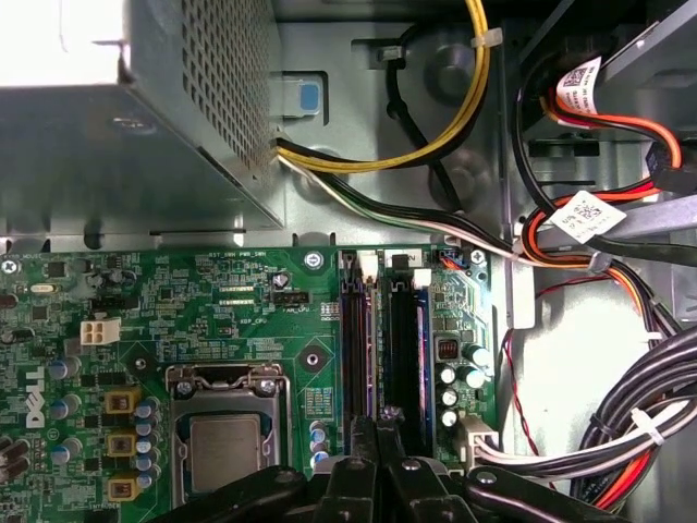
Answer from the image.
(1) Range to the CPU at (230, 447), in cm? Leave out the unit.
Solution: 18.3
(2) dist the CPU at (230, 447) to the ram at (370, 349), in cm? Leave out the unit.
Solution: 7.3
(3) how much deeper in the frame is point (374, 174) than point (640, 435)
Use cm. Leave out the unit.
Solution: 6.5
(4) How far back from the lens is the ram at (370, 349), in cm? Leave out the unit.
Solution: 18.7
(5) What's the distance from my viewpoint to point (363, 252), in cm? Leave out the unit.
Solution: 19.1
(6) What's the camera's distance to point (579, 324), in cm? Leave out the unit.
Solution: 20.9
